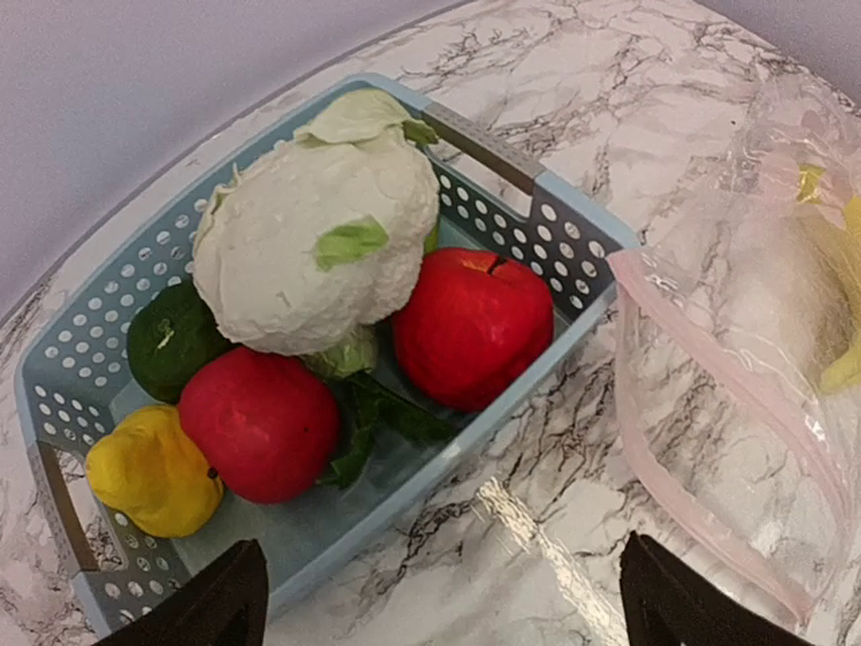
Suppose the cauliflower at pixel [310, 248] is dragged straight away from the red apple at pixel [474, 326]. Which way does it move in the camera's view, right or left? left
Switching this landscape shot to portrait by rotating it 90 degrees to the left, is the red apple at pixel [474, 326] below or above the cauliflower at pixel [310, 248]? above
To get rid of the part of the basket at pixel [76, 389] with a single half-width crop, which side should I cut away, left or right? left
